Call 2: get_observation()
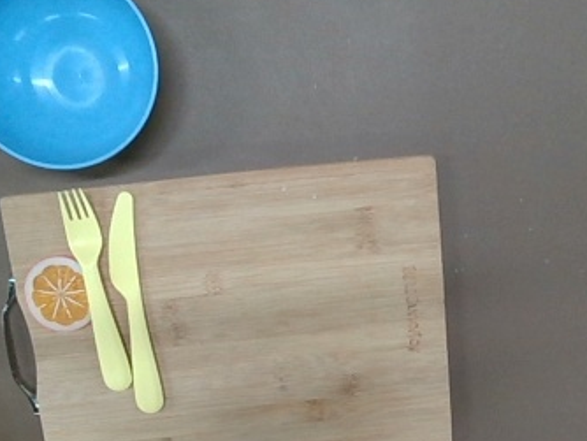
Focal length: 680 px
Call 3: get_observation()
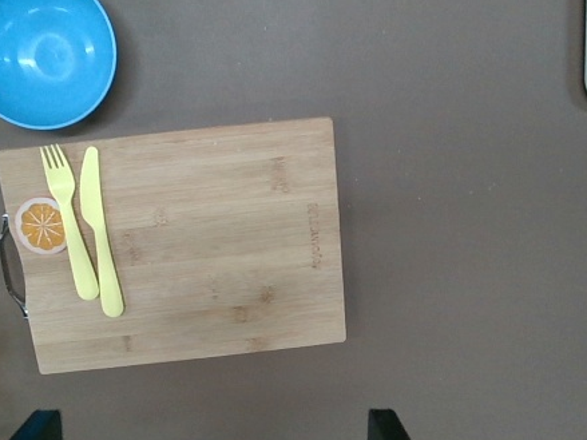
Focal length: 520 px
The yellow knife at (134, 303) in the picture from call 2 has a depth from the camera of 0.53 m.
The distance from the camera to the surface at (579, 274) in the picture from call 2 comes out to 0.54 m.
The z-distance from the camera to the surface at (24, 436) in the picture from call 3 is 0.12 m.
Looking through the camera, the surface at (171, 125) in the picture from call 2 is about 0.53 m away.
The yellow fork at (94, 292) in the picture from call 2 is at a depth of 0.52 m.
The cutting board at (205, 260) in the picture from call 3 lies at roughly 0.52 m from the camera.
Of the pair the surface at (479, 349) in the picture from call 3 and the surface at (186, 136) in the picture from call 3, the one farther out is the surface at (479, 349) in the picture from call 3.
